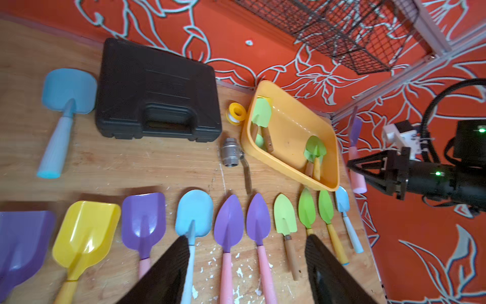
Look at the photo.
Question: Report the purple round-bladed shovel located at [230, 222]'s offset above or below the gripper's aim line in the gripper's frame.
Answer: 232 mm down

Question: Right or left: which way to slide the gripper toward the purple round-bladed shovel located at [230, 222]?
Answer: left

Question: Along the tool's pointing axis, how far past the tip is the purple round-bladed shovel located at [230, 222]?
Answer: ~213 mm

